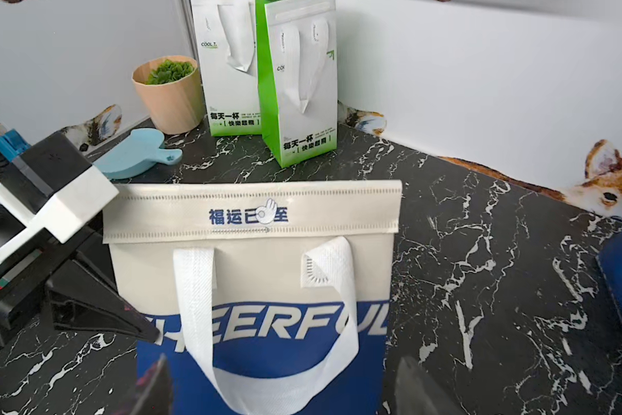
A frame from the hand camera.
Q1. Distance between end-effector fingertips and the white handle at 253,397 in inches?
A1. around 8.0 inches

